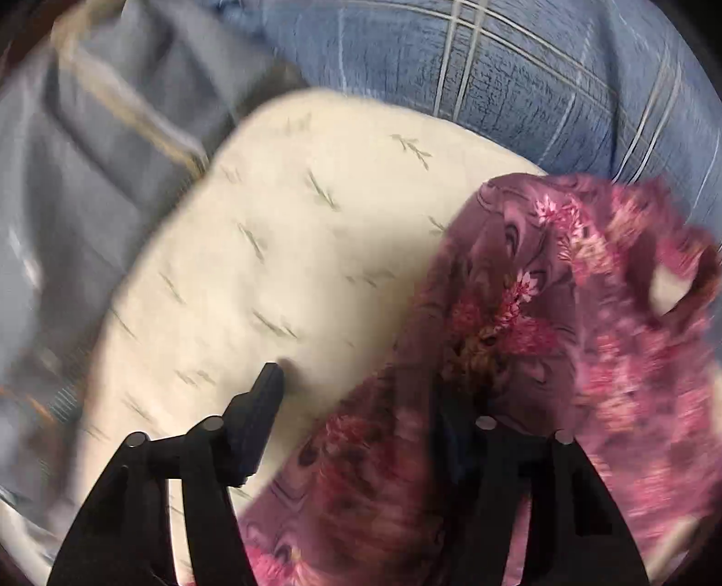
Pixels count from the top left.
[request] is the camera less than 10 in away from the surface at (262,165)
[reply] yes
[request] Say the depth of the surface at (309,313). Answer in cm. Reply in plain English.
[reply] In camera coordinates, the surface at (309,313) has a depth of 12.1 cm.
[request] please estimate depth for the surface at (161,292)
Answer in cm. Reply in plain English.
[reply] The surface at (161,292) appears at a camera distance of 12.7 cm.
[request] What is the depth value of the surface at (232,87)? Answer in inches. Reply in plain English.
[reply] Along the camera's viewing axis, the surface at (232,87) is 4.9 in out.
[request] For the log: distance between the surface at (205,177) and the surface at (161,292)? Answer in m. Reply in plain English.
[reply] The vector from the surface at (205,177) to the surface at (161,292) has a length of 0.072 m.
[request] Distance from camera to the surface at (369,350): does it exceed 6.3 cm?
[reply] yes
